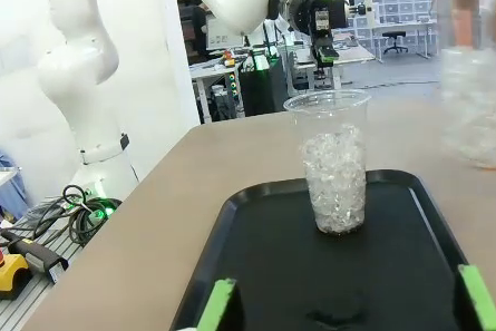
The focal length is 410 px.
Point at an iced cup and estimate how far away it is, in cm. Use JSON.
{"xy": [330, 117], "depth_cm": 38.9}
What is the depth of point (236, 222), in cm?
48.8
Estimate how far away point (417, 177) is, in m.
0.49
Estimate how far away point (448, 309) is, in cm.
28.8
